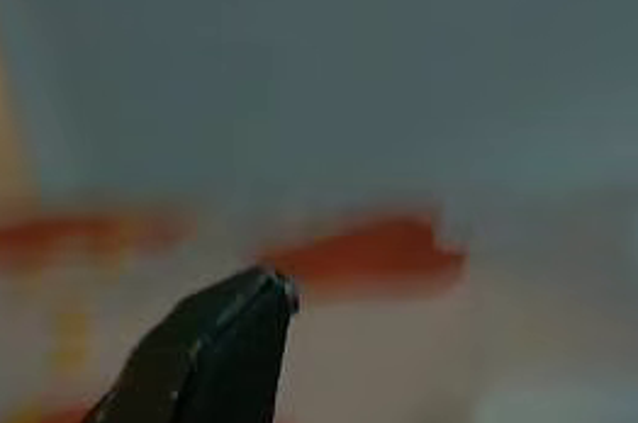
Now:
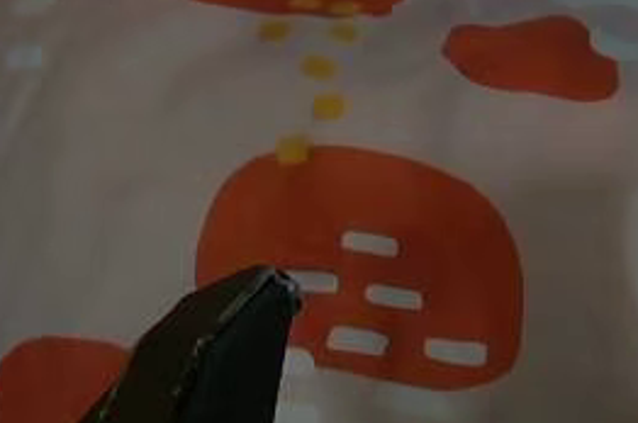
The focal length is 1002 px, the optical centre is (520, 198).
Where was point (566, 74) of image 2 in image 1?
[392, 275]
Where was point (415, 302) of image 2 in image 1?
out of view
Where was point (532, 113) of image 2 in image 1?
[345, 320]
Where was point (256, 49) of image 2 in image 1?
out of view
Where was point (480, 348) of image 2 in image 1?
out of view
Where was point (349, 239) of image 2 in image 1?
out of view
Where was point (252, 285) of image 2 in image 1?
on the gripper
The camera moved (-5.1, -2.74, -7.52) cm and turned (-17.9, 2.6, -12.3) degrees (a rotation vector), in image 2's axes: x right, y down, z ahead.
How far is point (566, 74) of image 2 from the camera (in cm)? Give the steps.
Match in image 1: (392, 275)
Lens distortion: small
Without the rotation = (392, 275) rotated by (17.9, -2.6, 12.3) degrees = (361, -77)
Disparity in x = 361 - 566 = -205 px
Pixels from centre = 361 - 520 = -159 px
Depth = (focal length * move right - pixels from centre * move ahead) / disparity = (1002 * (-5.1) - (-159) * (-7.52)) / (-205) = (-5110.2 - 1195.68) / (-205) = -6305.88 / (-205) = 30.8 cm
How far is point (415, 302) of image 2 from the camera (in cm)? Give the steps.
Match in image 1: out of view, so can't triangulate
Depth ≈ 26.3 cm
